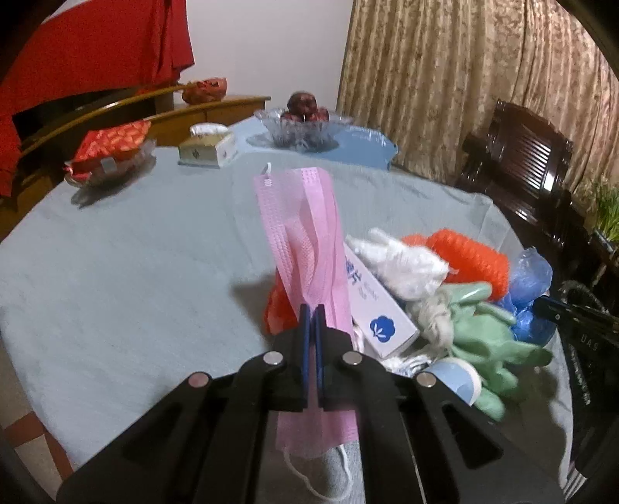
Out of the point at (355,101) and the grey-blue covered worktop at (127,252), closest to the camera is the grey-blue covered worktop at (127,252).
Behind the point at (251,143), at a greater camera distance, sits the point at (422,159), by 131 cm.
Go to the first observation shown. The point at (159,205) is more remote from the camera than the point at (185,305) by 13 cm.
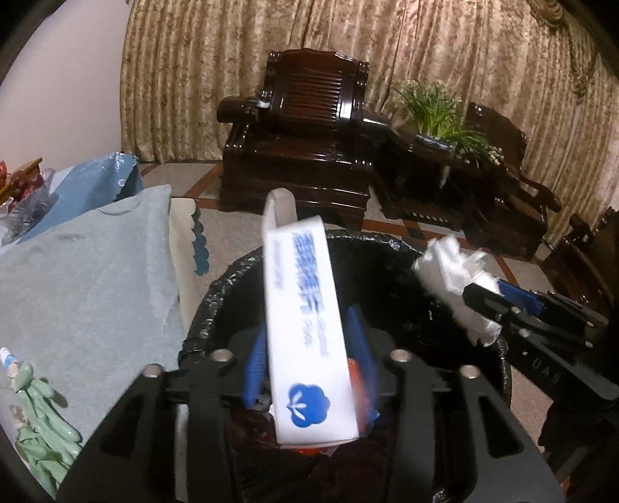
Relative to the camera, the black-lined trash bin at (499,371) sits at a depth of 18 cm.
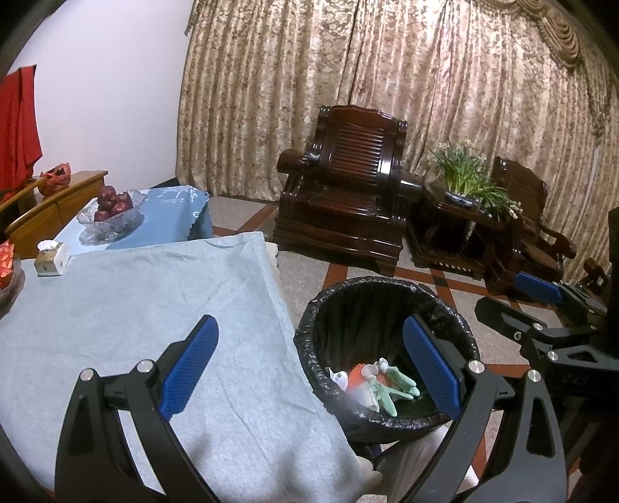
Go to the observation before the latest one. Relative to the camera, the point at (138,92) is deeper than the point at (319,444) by 130 cm.
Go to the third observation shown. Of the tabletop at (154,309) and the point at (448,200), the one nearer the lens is the tabletop at (154,309).
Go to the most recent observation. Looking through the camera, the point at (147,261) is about 47 cm away.
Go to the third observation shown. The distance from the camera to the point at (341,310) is 48 cm.
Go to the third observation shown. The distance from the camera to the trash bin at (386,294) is 50 cm.
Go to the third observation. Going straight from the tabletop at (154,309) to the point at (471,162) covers 185 cm.
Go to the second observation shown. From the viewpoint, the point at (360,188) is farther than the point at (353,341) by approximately 106 cm.
